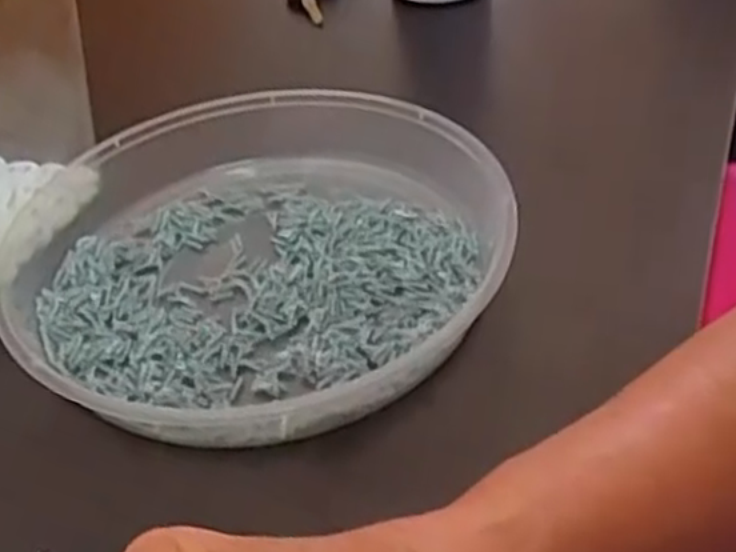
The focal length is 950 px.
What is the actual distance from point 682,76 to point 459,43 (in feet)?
0.61

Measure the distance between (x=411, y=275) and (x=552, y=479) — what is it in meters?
0.20

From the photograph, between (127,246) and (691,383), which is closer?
(691,383)

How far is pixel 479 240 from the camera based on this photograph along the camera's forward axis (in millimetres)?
462

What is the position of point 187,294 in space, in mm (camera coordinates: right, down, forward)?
(-87, 9, 457)

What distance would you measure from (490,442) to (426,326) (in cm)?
6.1

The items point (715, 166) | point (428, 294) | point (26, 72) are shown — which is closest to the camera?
point (428, 294)

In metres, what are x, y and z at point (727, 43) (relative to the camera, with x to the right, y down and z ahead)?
(0.286, -0.185, 0.750)

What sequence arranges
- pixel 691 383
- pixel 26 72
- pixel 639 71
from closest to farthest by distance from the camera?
pixel 691 383 < pixel 26 72 < pixel 639 71

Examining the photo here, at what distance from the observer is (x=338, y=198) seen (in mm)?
500

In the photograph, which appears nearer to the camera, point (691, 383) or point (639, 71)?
point (691, 383)

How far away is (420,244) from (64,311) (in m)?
0.17

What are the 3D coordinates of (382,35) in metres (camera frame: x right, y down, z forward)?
(0.012, -0.207, 0.810)

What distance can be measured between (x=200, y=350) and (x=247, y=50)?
0.59m

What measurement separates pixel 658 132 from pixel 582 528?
0.66m

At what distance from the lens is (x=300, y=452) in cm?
38.1

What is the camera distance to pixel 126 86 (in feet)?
3.27

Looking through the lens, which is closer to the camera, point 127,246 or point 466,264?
point 466,264

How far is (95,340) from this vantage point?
1.427 feet

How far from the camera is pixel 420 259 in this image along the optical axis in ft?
1.48

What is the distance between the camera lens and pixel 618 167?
34.43 inches

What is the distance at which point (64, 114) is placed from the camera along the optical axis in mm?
538

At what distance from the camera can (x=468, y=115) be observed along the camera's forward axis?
86.2 centimetres
